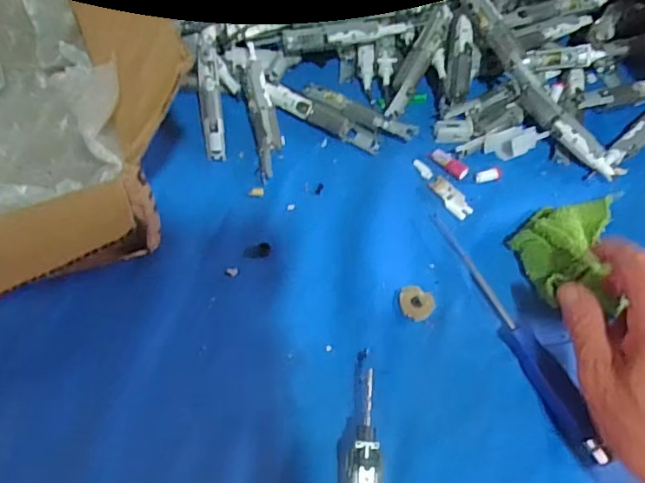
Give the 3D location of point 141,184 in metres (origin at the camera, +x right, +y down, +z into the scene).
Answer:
(-0.111, -0.035, 0.333)

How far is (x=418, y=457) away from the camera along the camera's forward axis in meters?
0.33

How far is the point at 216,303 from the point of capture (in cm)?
37.6

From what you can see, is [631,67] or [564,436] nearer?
[564,436]

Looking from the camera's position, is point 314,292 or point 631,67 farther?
point 631,67

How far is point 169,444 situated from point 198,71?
292 millimetres

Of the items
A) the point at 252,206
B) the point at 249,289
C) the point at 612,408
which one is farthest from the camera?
the point at 252,206

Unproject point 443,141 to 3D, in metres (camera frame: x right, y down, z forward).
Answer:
(0.101, -0.083, 0.451)

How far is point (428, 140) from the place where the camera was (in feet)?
1.48

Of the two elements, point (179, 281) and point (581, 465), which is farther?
point (179, 281)

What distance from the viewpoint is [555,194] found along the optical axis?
1.403 feet

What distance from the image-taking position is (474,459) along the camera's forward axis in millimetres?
328

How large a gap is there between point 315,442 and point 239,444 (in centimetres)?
4.7

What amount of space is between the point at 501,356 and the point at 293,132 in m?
0.24

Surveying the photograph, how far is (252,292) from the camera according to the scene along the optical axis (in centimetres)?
38.2

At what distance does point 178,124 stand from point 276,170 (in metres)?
0.10

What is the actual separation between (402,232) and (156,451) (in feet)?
0.74

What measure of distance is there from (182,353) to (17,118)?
0.23 metres

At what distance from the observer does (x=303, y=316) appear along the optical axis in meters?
0.37

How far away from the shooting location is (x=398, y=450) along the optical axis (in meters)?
0.33

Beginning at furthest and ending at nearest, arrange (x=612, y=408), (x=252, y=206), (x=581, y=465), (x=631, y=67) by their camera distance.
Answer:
1. (x=631, y=67)
2. (x=252, y=206)
3. (x=581, y=465)
4. (x=612, y=408)

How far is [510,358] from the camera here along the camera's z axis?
356 millimetres

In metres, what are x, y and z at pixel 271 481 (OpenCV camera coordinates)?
(-0.030, 0.140, 0.318)
